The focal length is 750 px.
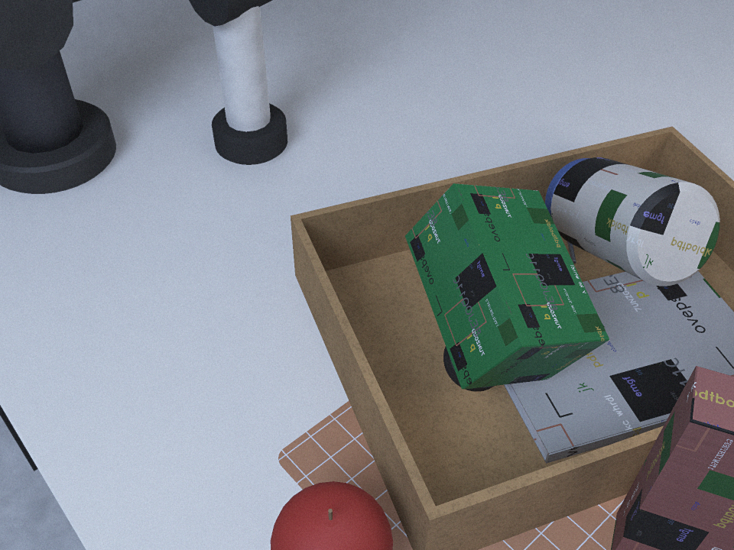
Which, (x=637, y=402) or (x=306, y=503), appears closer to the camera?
(x=306, y=503)

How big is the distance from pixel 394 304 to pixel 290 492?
0.658 feet

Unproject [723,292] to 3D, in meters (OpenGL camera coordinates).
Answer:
(0.330, -0.017, -0.697)

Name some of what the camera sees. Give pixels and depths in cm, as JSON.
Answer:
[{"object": "box", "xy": [502, 286], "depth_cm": 52.4}]

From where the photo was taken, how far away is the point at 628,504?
0.510 meters

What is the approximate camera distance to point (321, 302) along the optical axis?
2.032ft

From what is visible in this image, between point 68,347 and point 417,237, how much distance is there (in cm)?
31.6

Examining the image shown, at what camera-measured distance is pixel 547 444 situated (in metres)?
0.568

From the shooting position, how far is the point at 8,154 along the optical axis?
0.780 metres

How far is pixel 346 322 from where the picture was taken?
0.572 m

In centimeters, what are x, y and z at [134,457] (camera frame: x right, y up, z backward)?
(-17.8, -14.0, -57.6)

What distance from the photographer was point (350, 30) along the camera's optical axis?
40.99 inches

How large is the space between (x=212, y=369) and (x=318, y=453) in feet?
0.404

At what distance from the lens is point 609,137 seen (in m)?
0.873

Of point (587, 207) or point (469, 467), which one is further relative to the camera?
point (587, 207)

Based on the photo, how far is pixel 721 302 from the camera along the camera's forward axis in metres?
0.671

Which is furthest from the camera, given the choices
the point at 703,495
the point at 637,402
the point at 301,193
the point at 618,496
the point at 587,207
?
the point at 301,193

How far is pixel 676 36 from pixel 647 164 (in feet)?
1.213
